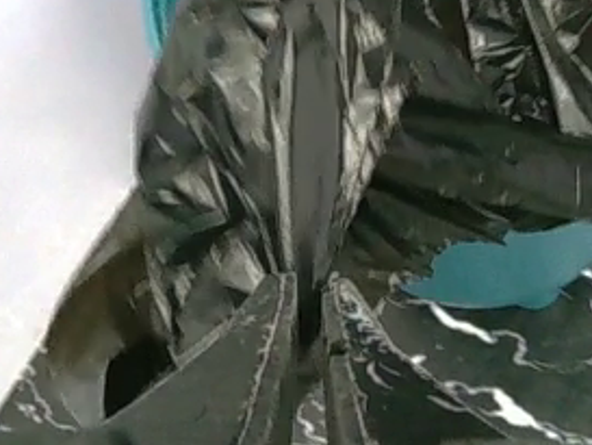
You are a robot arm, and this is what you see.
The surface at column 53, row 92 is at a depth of 59 cm.
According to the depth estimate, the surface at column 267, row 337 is 11 cm from the camera.
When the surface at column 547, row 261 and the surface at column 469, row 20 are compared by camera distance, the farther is the surface at column 547, row 261.
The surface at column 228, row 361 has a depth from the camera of 10 cm.
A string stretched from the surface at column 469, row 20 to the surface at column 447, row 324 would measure 41 cm.
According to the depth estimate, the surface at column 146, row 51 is 65 cm from the camera.
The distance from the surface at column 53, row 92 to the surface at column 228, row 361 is 52 cm.
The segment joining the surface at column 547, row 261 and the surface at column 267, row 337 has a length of 39 cm.
